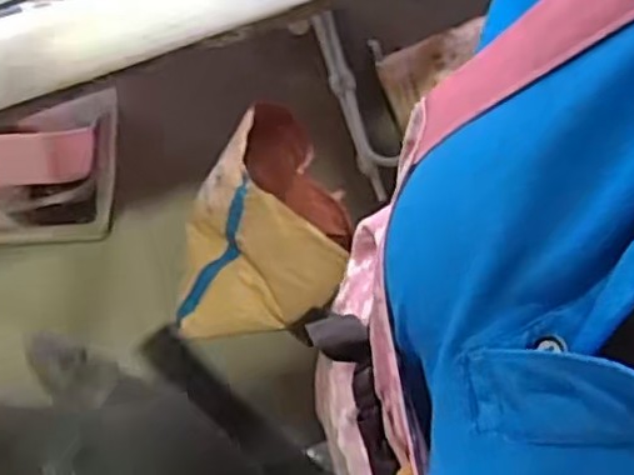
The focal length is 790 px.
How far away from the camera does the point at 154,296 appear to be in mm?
1933

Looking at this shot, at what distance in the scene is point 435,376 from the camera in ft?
0.88

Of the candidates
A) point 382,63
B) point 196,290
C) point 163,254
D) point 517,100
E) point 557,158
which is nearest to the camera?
point 557,158

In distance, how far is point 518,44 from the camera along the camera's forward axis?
0.28m

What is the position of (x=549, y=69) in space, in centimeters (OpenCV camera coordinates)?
(7.7, -5.5, 26.0)

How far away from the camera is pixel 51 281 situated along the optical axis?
177.1 centimetres

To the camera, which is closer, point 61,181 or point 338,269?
point 338,269

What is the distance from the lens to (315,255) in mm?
1245

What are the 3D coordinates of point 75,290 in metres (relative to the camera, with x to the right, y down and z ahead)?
(-0.551, 0.121, 1.820)

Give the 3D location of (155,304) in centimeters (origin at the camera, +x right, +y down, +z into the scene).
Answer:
(-39.3, 16.3, 194.1)

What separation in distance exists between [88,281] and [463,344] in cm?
167.3

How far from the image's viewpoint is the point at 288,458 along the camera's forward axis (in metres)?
0.54

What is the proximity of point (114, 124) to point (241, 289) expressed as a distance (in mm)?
398

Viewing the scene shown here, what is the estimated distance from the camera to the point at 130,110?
1.51m

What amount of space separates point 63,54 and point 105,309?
1256 mm

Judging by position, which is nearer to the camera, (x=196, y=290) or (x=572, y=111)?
(x=572, y=111)

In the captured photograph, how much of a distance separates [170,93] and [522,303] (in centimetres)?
136.6

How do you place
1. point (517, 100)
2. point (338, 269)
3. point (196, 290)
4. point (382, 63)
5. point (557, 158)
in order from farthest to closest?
point (382, 63), point (196, 290), point (338, 269), point (517, 100), point (557, 158)

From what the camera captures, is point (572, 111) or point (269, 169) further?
point (269, 169)

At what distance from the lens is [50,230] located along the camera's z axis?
5.130 ft

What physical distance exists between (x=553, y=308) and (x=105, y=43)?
0.56 metres

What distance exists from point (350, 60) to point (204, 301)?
0.61 meters

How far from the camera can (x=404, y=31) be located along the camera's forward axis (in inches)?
67.10
